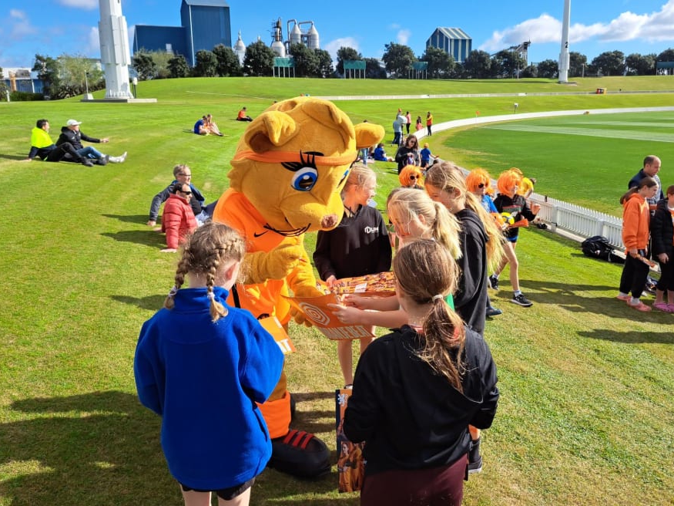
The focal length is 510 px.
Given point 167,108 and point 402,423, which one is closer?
point 402,423

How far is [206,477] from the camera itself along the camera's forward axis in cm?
258

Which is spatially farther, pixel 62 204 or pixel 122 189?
pixel 122 189

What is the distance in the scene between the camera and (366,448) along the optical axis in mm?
2510

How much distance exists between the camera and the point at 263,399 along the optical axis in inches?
102

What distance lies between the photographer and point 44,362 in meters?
5.16

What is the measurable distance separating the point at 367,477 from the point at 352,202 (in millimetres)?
2611

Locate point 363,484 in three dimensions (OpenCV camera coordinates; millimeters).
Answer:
(131, 1150, 2519)

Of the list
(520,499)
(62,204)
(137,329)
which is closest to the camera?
(520,499)

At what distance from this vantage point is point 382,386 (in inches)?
91.0

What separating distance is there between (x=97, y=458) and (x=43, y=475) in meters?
0.35

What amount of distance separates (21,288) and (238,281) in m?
4.32

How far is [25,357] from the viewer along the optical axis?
5.19 meters

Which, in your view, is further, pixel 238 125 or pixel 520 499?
pixel 238 125

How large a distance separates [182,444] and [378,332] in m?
4.44

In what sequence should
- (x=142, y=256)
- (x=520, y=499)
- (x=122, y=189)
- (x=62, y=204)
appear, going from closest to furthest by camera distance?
(x=520, y=499)
(x=142, y=256)
(x=62, y=204)
(x=122, y=189)

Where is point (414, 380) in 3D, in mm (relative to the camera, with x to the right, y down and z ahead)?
(346, 572, 2268)

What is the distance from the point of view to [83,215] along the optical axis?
1030 centimetres

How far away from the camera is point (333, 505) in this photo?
3.66 m

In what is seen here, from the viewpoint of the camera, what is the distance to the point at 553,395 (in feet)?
16.9

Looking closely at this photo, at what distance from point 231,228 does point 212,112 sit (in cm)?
3624

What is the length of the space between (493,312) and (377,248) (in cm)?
322

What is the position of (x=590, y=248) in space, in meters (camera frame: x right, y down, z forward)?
(5.68, -0.09, 11.20)
